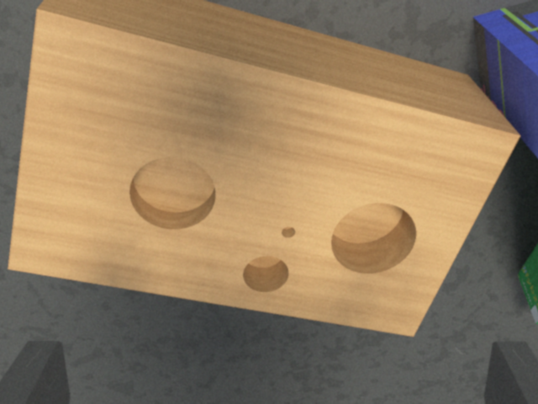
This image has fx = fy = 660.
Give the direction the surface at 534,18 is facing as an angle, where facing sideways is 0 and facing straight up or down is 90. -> 0 degrees
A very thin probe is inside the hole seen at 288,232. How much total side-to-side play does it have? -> 5 millimetres
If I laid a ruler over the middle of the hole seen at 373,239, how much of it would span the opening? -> 30 millimetres
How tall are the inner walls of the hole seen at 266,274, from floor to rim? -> 14 millimetres
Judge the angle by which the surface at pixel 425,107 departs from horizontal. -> 89 degrees
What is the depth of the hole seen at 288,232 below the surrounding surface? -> 5 millimetres
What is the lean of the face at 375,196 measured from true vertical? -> 90 degrees
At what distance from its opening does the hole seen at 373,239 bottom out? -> 19 millimetres
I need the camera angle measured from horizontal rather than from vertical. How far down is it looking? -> 57 degrees
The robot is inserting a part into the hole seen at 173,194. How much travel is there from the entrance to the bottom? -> 10 millimetres
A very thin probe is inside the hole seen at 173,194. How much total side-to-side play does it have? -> 27 millimetres
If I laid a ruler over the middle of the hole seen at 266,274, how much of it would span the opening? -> 16 millimetres
